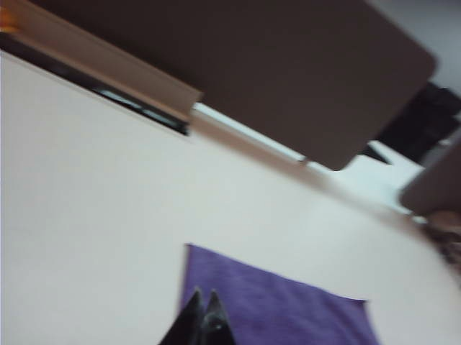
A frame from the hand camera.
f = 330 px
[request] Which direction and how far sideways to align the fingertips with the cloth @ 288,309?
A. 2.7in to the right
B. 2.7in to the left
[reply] A. 2.7in to the right
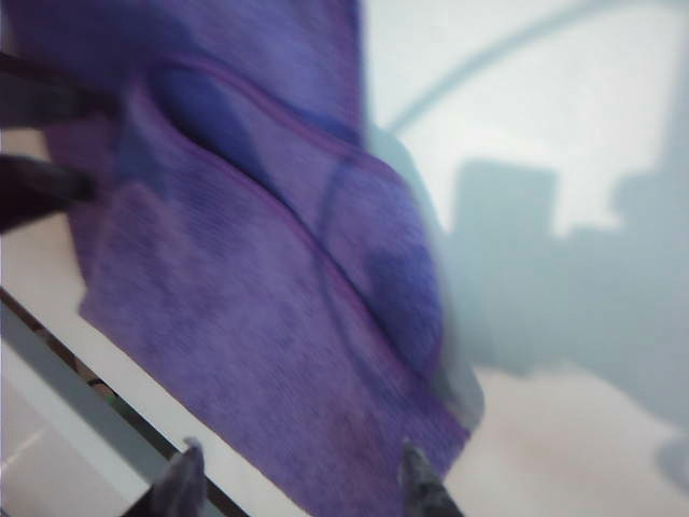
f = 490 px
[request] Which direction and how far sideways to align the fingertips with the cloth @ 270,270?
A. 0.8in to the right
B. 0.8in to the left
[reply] B. 0.8in to the left
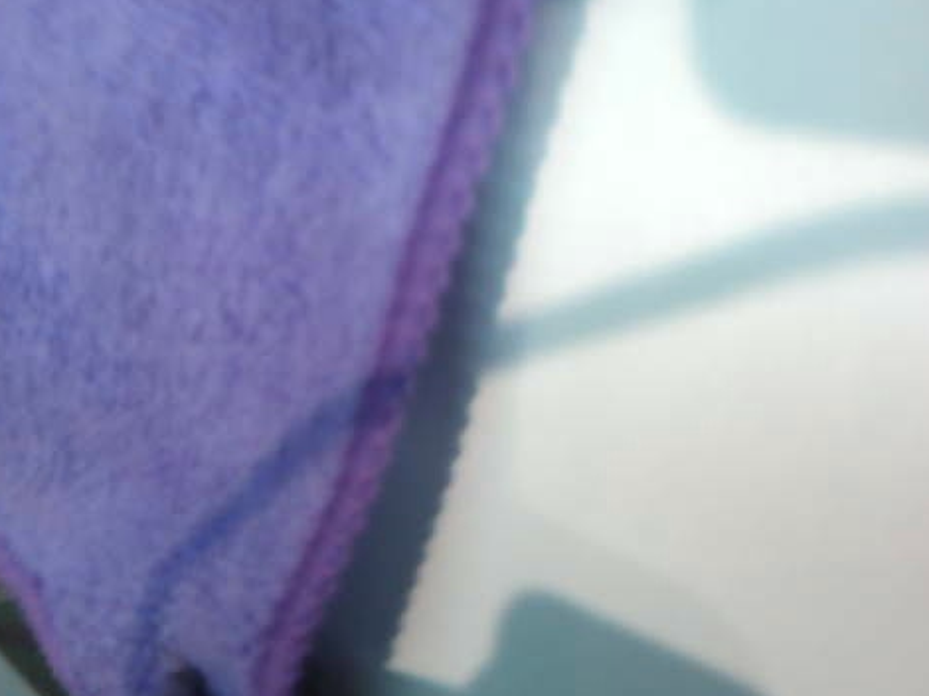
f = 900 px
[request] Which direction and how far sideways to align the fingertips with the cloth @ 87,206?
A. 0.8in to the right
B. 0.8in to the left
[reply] B. 0.8in to the left
